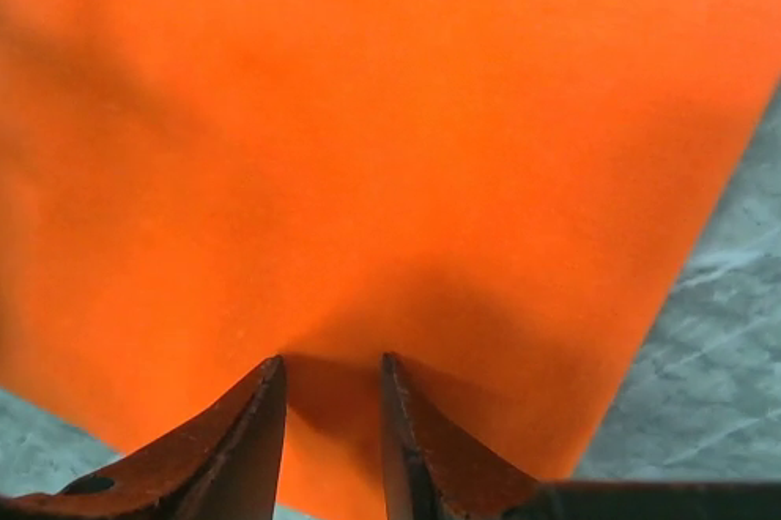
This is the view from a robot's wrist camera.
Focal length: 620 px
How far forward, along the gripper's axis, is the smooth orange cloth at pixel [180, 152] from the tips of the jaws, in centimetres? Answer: Roughly 3.0 centimetres.
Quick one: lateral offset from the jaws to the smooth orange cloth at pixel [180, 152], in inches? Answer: Roughly 1.3 inches left for the smooth orange cloth at pixel [180, 152].
